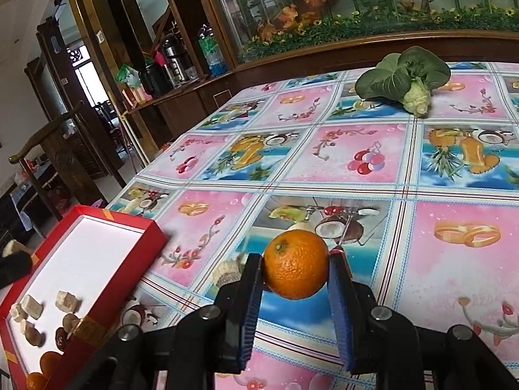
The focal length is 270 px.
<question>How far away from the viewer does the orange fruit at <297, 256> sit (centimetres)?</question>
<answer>About 11 centimetres.</answer>
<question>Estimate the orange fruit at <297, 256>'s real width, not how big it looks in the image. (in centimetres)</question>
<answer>Something like 3 centimetres.</answer>
